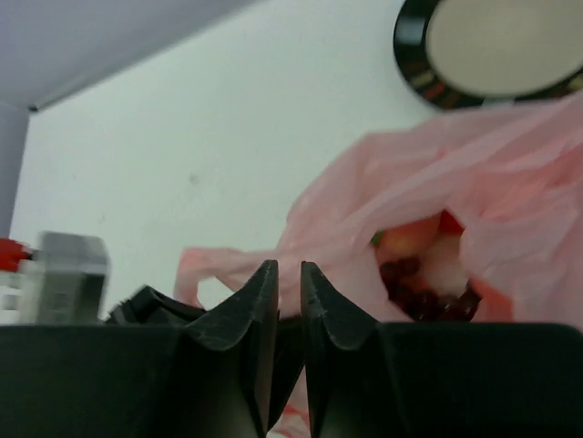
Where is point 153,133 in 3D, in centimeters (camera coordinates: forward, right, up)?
(60.1, -22.6, 14.1)

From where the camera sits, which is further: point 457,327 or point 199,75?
point 199,75

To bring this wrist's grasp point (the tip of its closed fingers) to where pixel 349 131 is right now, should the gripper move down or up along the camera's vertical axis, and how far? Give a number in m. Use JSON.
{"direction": "up", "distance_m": 0.120}

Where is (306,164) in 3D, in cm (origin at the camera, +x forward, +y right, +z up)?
(43.4, 2.2, 6.4)

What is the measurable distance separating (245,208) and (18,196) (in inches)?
24.11

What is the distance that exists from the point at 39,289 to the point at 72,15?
0.638 m

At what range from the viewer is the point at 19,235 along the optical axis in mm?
724

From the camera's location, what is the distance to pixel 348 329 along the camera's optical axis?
0.077 meters

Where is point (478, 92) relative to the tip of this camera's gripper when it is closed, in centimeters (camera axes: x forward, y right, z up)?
(19.7, 18.5, 14.2)

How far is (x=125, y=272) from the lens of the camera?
54.4cm

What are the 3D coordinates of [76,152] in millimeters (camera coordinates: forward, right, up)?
(703, -418, 128)

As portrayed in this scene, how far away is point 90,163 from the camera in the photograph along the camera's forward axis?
669 mm

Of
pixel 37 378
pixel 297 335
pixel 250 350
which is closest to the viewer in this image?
pixel 37 378

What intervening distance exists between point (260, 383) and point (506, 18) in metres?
0.425

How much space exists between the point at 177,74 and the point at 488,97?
488 millimetres

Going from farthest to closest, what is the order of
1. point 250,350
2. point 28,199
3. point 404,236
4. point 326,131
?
point 28,199
point 326,131
point 404,236
point 250,350

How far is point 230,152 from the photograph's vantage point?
50.3cm

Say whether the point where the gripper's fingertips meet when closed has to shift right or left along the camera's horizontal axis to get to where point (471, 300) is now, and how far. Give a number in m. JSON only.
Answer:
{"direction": "right", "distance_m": 0.149}

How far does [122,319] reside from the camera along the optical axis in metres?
0.202

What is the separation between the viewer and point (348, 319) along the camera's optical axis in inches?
3.28

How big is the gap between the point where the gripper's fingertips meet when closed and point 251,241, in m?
0.299

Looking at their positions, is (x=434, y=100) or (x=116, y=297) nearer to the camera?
(x=434, y=100)

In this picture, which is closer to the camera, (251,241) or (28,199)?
(251,241)

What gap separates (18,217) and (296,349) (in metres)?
0.776

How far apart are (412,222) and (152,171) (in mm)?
428

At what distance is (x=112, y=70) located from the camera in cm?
70.9

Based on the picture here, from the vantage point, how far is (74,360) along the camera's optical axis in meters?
0.032
